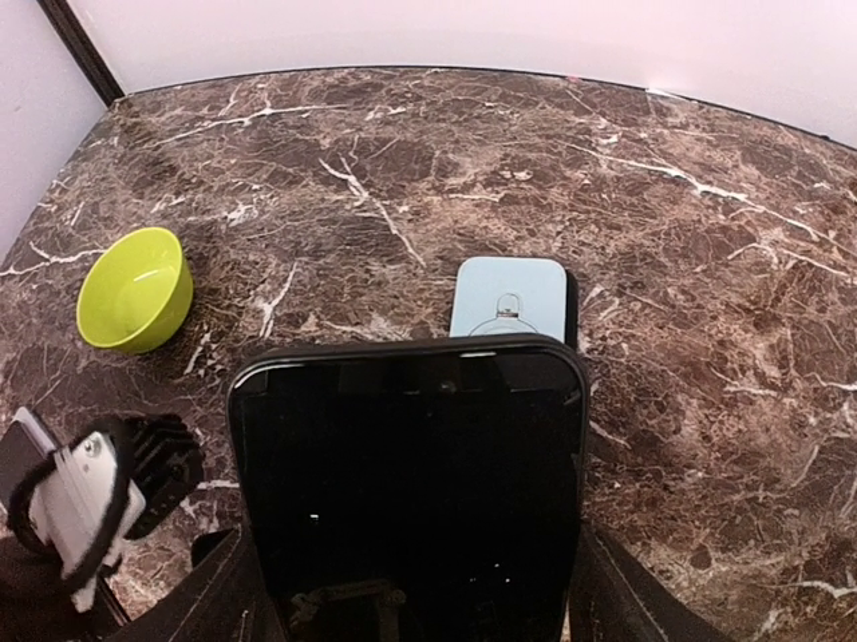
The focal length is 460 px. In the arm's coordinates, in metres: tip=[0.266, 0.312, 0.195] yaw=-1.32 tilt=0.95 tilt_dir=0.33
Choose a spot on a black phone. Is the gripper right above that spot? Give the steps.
Black phone: at (411, 471)
Going straight down, the gripper lands at: (417, 555)
Gap right in the picture ≈ 0.000 m
Gap up in the picture ≈ 0.017 m
Picture right, in the arm's axes = (cos(yaw), sin(yaw)) = (cos(-1.32), sin(-1.32)) = (0.248, -0.969)
Picture up, in the arm's axes = (-sin(yaw), cos(yaw)) = (0.969, 0.248)
Move = gap right * picture right + gap up * picture up = 0.000 * (0.248, -0.969) + 0.017 * (0.969, 0.248) = (0.016, 0.004) m
Target = tip + move = (0.266, 0.312) + (0.016, 0.004) = (0.282, 0.316) m
Length of the move = sqrt(0.016^2 + 0.004^2) = 0.016 m
Lined up (within 0.02 m)? 0.016 < 0.02, so yes
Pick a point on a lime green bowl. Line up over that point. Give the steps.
Lime green bowl: at (135, 297)
Going straight down, the gripper lands at: (417, 555)
Gap right in the picture ≈ -0.273 m
Gap up in the picture ≈ 0.193 m
Picture right, in the arm's axes = (cos(yaw), sin(yaw)) = (cos(-1.32), sin(-1.32)) = (0.248, -0.969)
Picture up, in the arm's axes = (-sin(yaw), cos(yaw)) = (0.969, 0.248)
Move = gap right * picture right + gap up * picture up = -0.273 * (0.248, -0.969) + 0.193 * (0.969, 0.248) = (0.119, 0.312) m
Target = tip + move = (0.266, 0.312) + (0.119, 0.312) = (0.385, 0.624) m
Length of the move = sqrt(0.119^2 + 0.312^2) = 0.334 m
Lined up already (within 0.02 m)? 0.334 >= 0.02, so no
